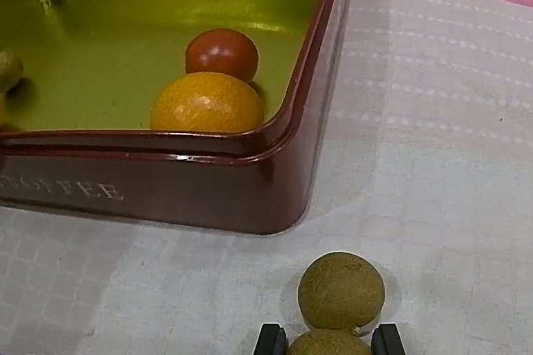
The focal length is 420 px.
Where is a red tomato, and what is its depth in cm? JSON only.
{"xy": [225, 52], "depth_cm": 15.3}
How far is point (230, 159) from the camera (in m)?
0.11
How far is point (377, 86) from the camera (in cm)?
17.8
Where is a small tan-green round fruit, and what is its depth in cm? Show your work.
Pixel: (339, 286)
Endpoints: (299, 287), (384, 295)
Size in the image = sqrt((384 - 299)**2 + (295 - 287)**2) = 85 px
Real size ~ 2.5 cm
Distance from the camera = focal length * real size / size in the image = 420 * 2.5 / 85 = 12.4 cm
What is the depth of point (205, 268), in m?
0.14
